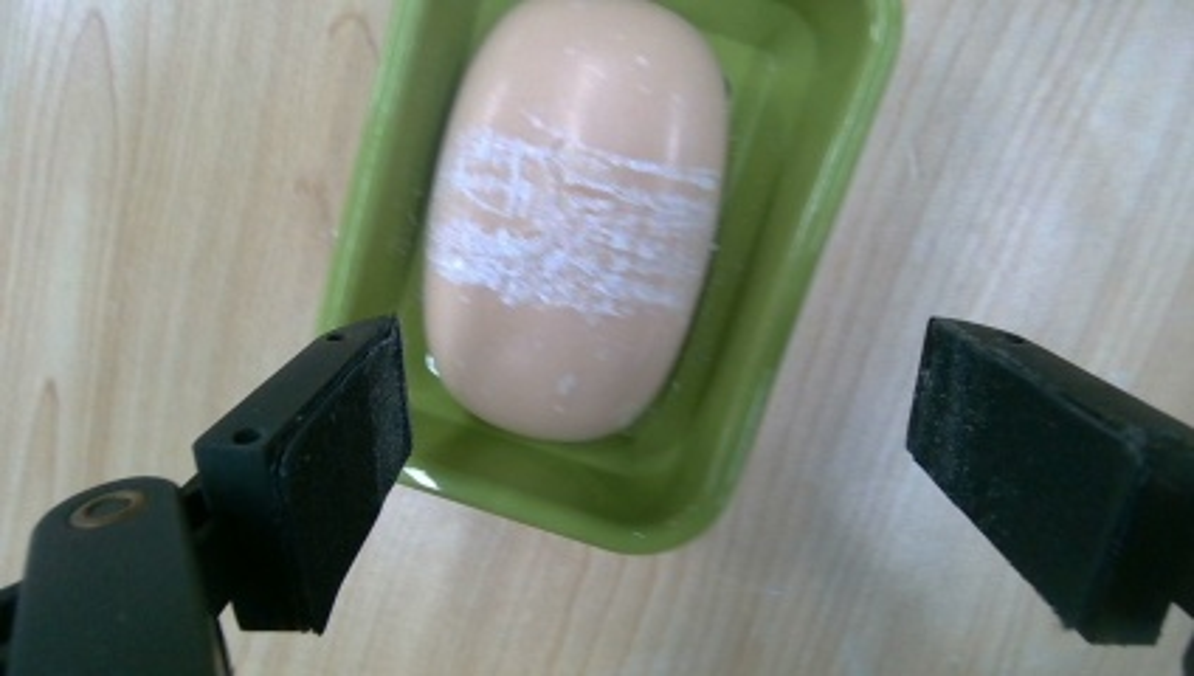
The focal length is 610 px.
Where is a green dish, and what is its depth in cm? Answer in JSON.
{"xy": [629, 491], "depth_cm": 13.5}
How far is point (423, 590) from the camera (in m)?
0.17
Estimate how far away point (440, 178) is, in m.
0.12
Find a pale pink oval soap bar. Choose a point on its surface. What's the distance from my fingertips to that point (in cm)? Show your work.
Where the fingertips would meet: pixel (651, 349), depth ≈ 11.2 cm
Pale pink oval soap bar: pixel (578, 176), depth ≈ 10.9 cm
Ahead = object depth - fingertip depth = 10.9 - 11.2 = -0.3 cm
Right of the fingertips ≈ -1.3 cm
Down from the fingertips ≈ -3.1 cm
Total distance = sqrt(ahead^2 + right^2 + down^2) = sqrt((-0.3)^2 + (-1.3)^2 + (-3.1)^2) = 3.4 cm
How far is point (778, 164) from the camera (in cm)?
12.9
